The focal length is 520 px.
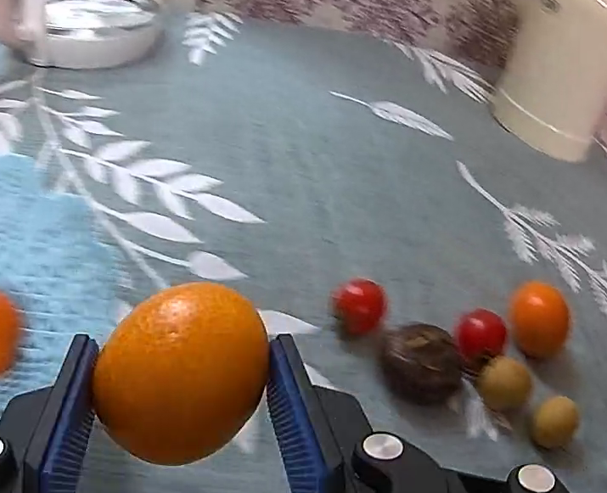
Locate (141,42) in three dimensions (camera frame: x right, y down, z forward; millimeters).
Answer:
(-144, -191, 442)

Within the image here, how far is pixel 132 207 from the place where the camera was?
28.9 centimetres

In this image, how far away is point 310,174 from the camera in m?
0.355

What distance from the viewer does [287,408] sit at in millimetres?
98

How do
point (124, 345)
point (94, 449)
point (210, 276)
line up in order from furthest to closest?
point (210, 276) → point (94, 449) → point (124, 345)

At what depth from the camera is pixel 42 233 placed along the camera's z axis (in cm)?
21.3

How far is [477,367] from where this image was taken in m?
0.253

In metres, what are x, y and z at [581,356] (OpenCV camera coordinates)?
(0.175, 0.067, 0.285)

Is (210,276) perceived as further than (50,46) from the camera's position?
No

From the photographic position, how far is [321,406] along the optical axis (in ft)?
0.302

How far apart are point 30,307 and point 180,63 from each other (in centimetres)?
32.1

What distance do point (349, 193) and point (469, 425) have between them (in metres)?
0.175

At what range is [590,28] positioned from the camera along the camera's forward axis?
0.422 metres

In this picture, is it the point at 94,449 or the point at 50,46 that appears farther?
the point at 50,46

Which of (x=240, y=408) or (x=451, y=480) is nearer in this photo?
(x=451, y=480)

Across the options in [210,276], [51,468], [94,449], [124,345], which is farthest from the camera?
[210,276]

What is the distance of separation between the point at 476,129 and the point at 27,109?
0.402m

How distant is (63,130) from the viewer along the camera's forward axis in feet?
1.079

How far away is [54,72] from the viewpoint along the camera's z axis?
0.397 meters

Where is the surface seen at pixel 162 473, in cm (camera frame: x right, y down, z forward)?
(-4.9, 8.7, 17.9)

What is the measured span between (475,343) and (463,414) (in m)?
0.036

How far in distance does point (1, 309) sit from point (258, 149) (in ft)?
0.742

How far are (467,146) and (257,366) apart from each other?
1.267 feet
